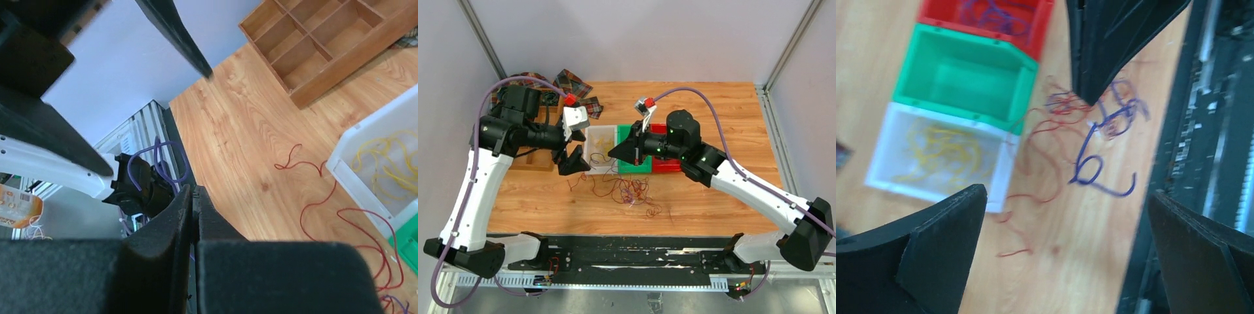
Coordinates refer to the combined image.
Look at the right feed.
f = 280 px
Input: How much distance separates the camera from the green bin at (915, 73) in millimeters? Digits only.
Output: 417
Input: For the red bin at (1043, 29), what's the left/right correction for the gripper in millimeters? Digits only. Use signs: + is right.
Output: -45
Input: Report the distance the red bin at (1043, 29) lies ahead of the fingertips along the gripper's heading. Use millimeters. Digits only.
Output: 371
